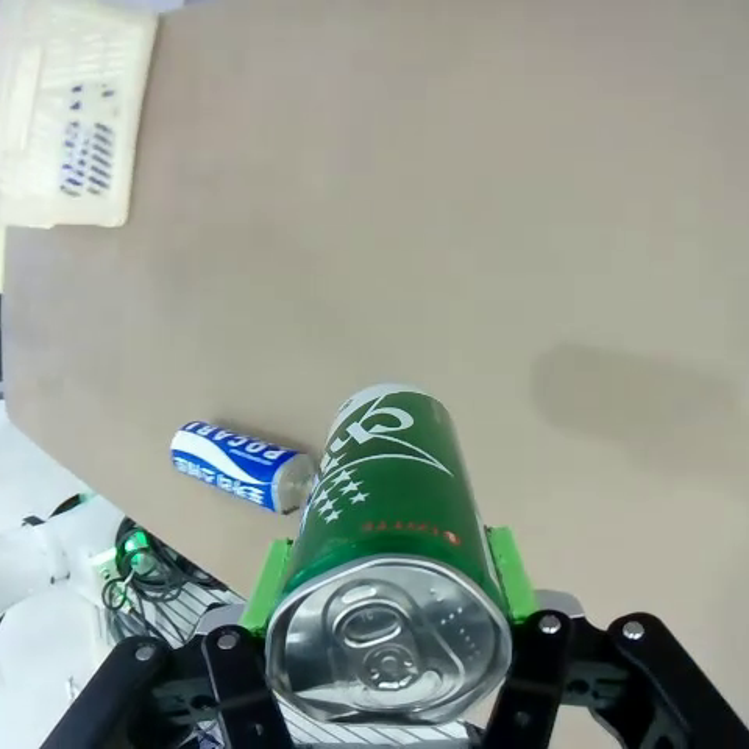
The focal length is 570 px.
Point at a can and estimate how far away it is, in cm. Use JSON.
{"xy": [389, 628], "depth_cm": 9.3}
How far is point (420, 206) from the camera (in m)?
0.337
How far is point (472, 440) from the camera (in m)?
0.344
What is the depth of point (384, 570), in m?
0.091
